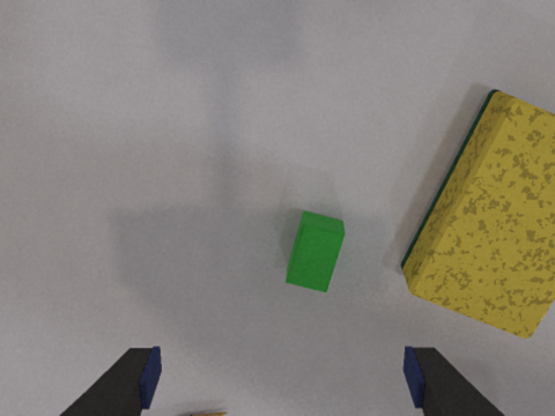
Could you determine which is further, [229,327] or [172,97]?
[229,327]

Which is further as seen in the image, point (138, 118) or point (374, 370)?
point (374, 370)

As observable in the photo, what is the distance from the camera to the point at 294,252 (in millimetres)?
302

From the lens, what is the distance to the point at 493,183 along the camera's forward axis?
27.1 centimetres

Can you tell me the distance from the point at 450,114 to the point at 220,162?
0.121m

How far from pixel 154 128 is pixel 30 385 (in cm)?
18.2

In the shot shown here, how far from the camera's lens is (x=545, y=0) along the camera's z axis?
0.275 meters

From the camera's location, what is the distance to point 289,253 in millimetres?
324

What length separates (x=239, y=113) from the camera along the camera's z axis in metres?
0.301

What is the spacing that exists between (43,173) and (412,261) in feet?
0.661

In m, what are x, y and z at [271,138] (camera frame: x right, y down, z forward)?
(-0.003, -0.036, 0.304)

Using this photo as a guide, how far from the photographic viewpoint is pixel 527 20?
0.913 feet

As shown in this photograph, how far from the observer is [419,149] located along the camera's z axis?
302 mm

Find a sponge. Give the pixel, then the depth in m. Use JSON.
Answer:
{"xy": [515, 214], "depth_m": 0.275}

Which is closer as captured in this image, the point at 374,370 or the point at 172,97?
the point at 172,97

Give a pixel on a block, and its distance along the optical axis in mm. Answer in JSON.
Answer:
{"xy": [315, 251], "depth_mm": 299}

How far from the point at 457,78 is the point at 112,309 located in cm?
22.8

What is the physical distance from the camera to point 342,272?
326 mm

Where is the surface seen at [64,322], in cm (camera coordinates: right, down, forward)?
(-12.5, 6.7, 34.7)
